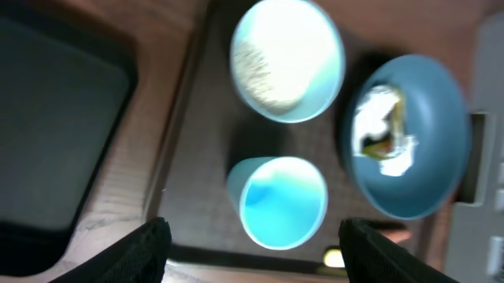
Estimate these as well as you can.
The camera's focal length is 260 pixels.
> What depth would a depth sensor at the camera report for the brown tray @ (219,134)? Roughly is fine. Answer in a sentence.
The camera is 271 mm from the brown tray.
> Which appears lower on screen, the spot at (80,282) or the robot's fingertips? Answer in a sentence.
The spot at (80,282) is lower in the photo.
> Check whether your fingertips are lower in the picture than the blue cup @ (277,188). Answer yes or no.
Yes.
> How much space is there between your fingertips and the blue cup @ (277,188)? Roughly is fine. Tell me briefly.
About 188 mm.
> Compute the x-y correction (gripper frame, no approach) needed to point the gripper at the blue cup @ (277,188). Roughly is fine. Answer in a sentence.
The sideways and vertical offset from the gripper's axis to the blue cup @ (277,188) is 26 mm to the right and 97 mm down.
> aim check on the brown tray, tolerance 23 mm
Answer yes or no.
No
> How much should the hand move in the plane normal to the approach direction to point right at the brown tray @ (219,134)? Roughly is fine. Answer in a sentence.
Move the gripper 36 mm to the left and 40 mm down.
